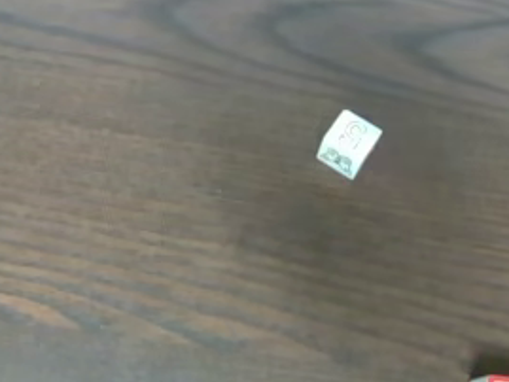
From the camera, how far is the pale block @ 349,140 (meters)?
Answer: Depth: 0.410 meters.
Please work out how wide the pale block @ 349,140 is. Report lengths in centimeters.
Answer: Probably around 3.0 centimeters.
